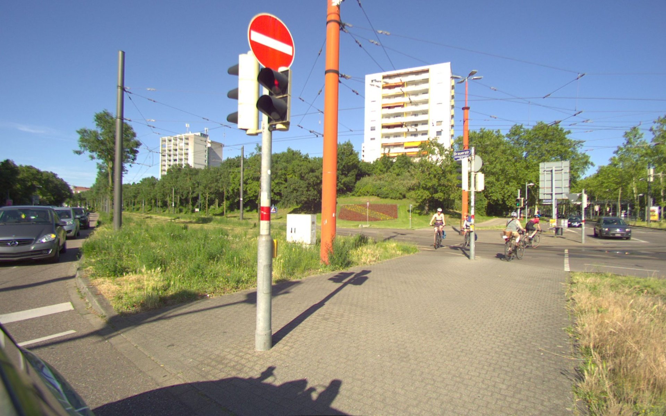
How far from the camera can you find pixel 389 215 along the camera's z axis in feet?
168

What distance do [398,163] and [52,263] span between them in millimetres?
63479

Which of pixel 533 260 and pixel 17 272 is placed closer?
pixel 17 272

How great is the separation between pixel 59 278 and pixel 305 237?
7.39 m

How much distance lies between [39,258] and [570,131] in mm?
79005

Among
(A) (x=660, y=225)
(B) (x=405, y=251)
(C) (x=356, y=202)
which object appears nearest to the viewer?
(B) (x=405, y=251)

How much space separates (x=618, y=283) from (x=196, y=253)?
9.65 meters

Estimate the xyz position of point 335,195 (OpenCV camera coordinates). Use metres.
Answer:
(1.42, -2.02, 61.61)

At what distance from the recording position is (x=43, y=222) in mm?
9916

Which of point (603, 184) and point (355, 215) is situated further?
point (603, 184)

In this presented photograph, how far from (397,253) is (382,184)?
47.0m

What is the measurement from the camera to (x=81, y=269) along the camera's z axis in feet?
23.8

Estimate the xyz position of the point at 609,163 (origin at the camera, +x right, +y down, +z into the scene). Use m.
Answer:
(42.22, -6.37, 51.90)

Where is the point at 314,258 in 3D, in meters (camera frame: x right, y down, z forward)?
(-0.37, 1.36, 9.48)

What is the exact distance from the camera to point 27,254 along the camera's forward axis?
30.3 feet

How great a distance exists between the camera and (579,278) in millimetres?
7353

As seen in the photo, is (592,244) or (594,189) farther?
(594,189)

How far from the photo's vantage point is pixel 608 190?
7130 cm

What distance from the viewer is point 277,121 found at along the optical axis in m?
3.60

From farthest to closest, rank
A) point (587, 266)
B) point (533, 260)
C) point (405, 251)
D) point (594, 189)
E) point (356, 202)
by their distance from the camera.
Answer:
1. point (594, 189)
2. point (356, 202)
3. point (405, 251)
4. point (533, 260)
5. point (587, 266)

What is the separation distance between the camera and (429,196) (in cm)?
4868

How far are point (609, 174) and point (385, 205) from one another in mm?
32638

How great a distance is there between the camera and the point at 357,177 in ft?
210
